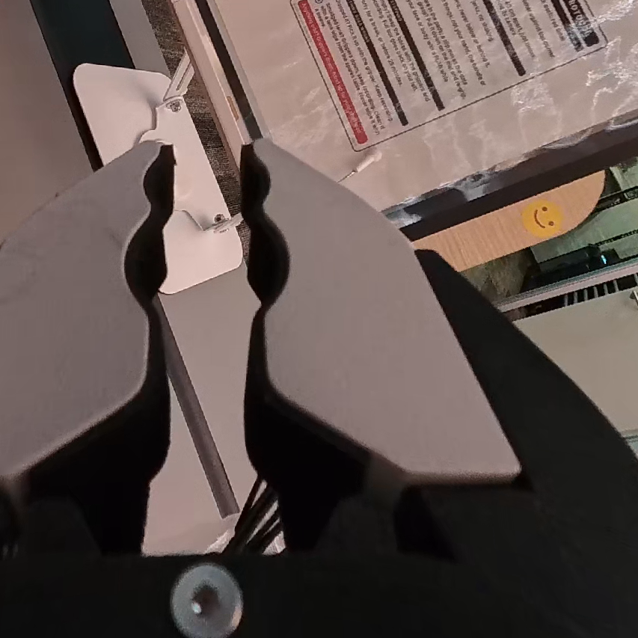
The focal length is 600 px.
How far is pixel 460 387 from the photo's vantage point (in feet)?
0.27

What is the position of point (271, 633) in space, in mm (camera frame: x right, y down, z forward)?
(-5, 24, 55)

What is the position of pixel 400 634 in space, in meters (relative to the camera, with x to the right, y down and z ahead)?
(0.005, 0.024, 0.057)

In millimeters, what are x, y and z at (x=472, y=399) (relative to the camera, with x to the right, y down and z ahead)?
(17, 8, 80)

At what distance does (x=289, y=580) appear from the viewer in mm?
58

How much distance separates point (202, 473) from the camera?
506mm

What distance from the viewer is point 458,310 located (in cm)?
9.0

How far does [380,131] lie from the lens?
428mm

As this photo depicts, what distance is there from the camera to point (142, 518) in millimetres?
430

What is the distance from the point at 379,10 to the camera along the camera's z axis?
0.41m

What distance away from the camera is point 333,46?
418 mm

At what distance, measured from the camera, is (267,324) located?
84 mm
